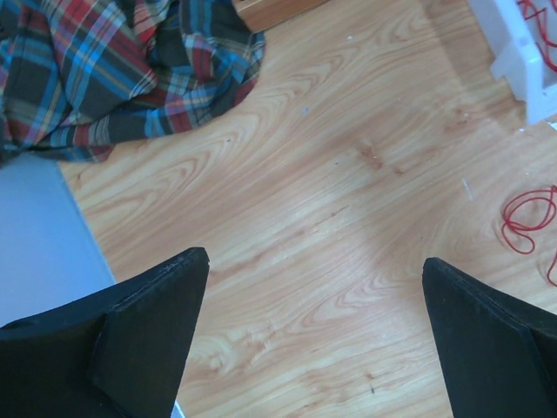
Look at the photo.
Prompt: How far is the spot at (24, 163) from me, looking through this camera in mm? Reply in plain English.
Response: The camera sees the spot at (24, 163) at a depth of 478 mm.

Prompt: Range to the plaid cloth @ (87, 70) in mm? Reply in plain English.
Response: The plaid cloth @ (87, 70) appears at a camera distance of 390 mm.

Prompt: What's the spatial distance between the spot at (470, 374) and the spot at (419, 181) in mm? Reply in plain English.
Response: The distance of the spot at (470, 374) from the spot at (419, 181) is about 277 mm.

